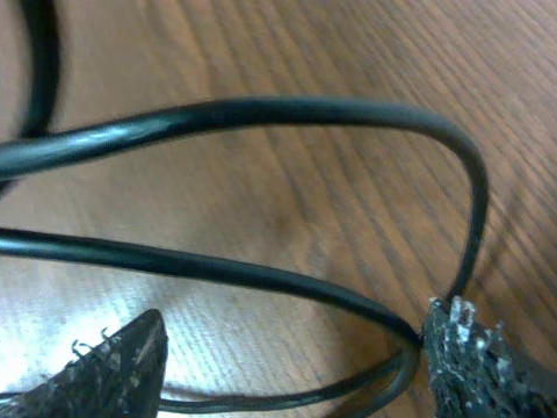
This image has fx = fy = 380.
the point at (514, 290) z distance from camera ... 158 mm
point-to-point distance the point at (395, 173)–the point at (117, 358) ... 142 mm
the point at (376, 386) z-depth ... 153 mm
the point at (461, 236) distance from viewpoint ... 166 mm
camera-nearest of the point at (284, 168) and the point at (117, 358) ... the point at (117, 358)
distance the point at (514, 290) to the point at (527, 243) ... 22 mm
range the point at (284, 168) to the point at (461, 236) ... 86 mm
